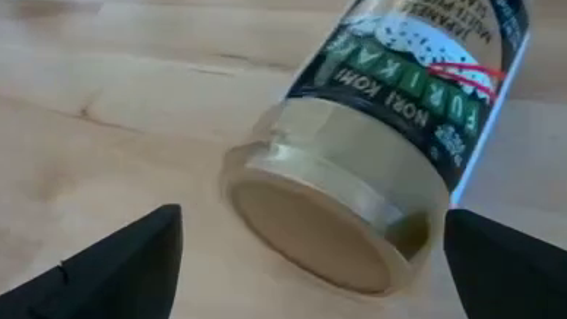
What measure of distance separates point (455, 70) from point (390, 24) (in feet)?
0.070

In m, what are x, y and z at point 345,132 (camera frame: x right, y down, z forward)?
(0.014, -0.006, 0.110)

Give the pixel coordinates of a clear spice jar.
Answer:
(393,116)

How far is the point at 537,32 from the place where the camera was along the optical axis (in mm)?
194

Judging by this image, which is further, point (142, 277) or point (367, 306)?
point (367, 306)

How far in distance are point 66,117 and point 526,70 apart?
0.671 feet

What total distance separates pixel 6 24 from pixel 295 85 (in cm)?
26.0

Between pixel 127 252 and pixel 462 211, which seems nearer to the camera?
pixel 127 252

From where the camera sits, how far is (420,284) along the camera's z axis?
14.2 cm

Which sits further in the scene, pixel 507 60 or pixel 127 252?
pixel 507 60

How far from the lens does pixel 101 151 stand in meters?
0.206

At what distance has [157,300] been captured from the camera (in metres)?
0.090

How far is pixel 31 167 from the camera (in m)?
0.210

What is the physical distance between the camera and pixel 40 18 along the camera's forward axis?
0.294m

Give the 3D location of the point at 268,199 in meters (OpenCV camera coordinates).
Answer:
(-0.004, 0.010, 0.120)

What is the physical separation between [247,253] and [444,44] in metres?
0.090

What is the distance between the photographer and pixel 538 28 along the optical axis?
195 millimetres

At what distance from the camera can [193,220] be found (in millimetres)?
173
